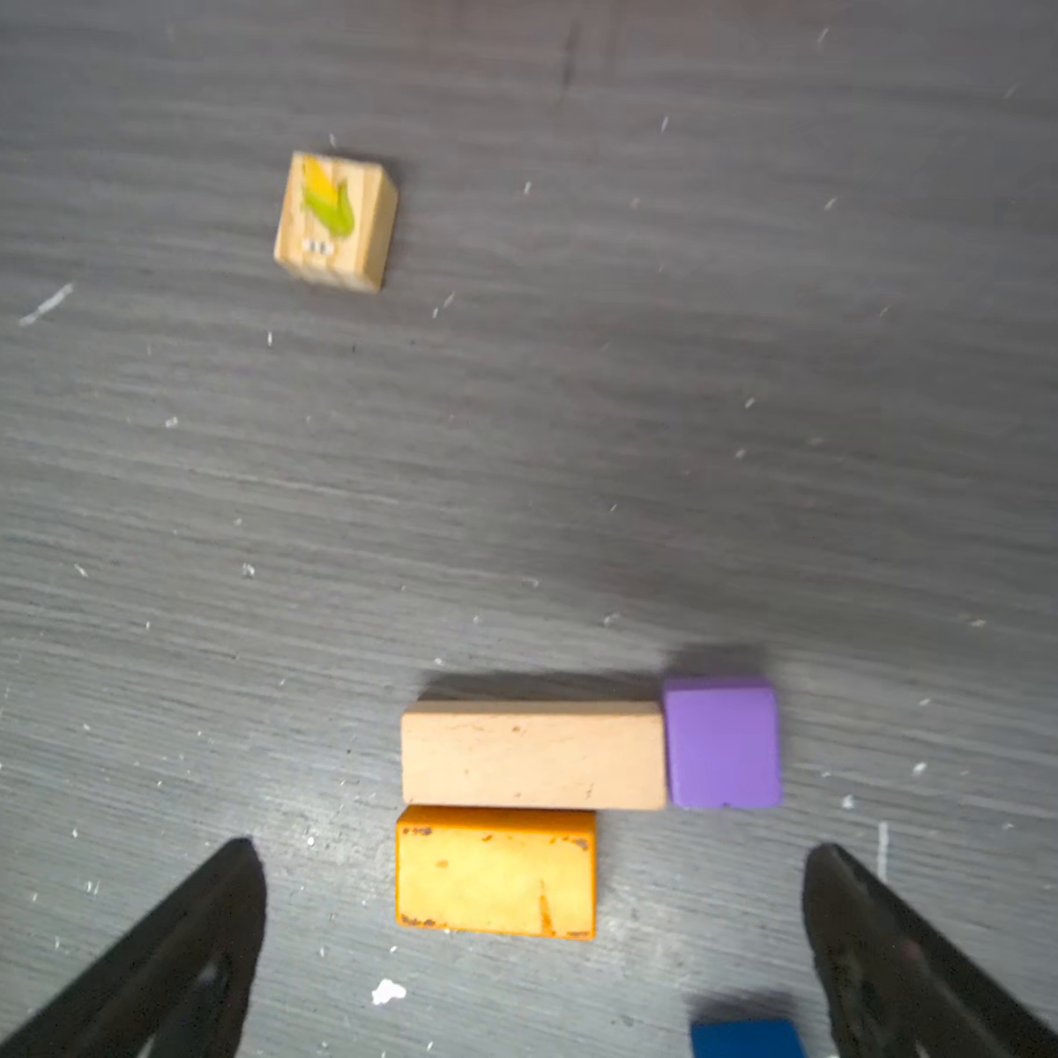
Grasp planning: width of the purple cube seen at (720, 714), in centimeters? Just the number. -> 3.0
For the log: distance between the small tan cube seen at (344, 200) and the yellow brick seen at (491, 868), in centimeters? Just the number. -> 18.8
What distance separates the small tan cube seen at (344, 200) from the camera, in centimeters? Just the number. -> 17.6
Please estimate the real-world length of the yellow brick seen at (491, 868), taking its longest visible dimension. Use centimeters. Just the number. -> 5.7
